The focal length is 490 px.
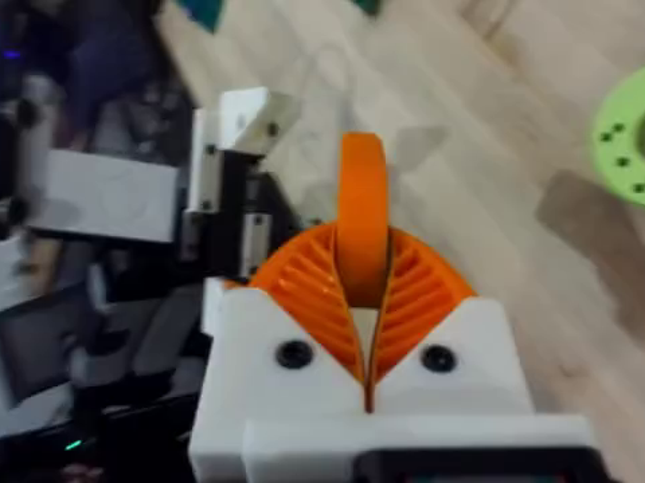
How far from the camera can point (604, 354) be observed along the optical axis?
0.322 meters

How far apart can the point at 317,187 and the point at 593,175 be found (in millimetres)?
304

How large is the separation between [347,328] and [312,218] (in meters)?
0.410

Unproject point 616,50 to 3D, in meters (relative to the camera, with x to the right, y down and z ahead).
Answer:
(0.200, -0.131, 0.320)

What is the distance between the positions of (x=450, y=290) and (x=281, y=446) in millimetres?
86

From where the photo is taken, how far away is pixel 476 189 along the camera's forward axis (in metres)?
0.402

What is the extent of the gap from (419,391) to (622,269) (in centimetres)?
25.3

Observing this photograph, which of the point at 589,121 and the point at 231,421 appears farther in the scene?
the point at 589,121

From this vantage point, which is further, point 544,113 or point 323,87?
point 323,87

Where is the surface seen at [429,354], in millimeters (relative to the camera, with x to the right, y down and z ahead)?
(32, 34, 145)

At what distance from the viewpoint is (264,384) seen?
0.134 m

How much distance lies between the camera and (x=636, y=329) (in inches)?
12.09

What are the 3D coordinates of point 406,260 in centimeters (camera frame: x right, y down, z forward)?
(3.1, 0.7, 18.0)

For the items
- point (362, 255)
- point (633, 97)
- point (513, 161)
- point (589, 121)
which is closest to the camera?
point (362, 255)

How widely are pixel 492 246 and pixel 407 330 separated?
25.5 centimetres

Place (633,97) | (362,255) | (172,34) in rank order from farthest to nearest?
1. (172,34)
2. (633,97)
3. (362,255)

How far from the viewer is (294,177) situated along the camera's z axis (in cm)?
59.7

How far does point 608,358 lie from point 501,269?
99 mm

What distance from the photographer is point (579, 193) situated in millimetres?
337

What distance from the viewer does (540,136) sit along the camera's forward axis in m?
0.359

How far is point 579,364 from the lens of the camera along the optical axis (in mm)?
335

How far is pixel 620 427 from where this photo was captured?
313 millimetres

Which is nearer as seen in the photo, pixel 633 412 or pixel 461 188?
pixel 633 412
